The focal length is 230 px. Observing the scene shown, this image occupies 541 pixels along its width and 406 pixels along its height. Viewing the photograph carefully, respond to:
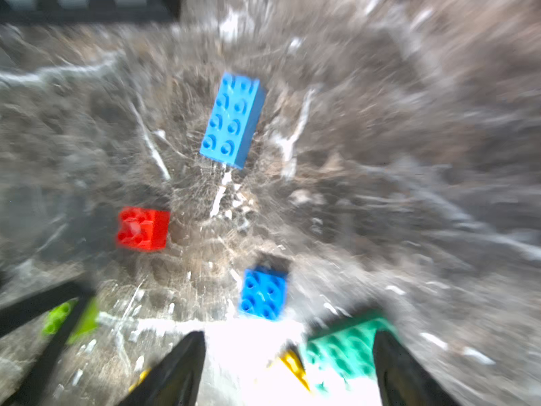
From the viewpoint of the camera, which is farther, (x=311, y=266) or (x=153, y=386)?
(x=311, y=266)

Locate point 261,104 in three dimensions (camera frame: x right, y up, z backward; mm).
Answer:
(-7, 77, -195)

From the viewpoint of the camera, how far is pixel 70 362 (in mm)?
230

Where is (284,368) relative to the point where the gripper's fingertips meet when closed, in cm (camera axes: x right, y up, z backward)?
(0.3, -6.0, -7.0)

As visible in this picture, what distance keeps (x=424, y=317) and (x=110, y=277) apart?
27.2cm

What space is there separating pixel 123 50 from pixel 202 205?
0.172 metres

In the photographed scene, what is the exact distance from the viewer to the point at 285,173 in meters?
0.189

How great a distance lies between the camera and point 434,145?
0.161 m

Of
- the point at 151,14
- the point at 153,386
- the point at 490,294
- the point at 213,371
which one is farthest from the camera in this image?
the point at 151,14

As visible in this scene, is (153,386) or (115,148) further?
(115,148)

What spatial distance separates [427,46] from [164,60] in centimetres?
23.0

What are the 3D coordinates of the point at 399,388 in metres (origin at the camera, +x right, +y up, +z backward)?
(0.042, -0.056, -0.069)

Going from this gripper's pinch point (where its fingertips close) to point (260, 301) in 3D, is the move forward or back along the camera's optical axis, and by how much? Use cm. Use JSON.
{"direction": "forward", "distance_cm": 7.3}

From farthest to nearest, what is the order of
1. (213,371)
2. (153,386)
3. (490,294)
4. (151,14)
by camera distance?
(151,14), (213,371), (490,294), (153,386)

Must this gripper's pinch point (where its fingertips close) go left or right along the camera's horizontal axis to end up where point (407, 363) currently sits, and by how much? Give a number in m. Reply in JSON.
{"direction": "right", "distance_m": 0.035}

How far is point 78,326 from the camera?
14.1cm

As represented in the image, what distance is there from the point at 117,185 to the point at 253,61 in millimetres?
168

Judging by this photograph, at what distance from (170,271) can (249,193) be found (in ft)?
0.320

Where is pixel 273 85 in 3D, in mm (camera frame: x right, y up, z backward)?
(3, 94, -198)

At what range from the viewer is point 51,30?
0.887 ft

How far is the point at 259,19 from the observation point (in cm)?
20.6

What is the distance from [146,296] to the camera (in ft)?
0.704

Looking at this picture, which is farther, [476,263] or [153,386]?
[476,263]

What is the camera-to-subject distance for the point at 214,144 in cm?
18.3

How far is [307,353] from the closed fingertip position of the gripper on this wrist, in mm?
79

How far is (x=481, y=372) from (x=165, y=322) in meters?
0.246

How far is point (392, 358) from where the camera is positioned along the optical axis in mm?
73
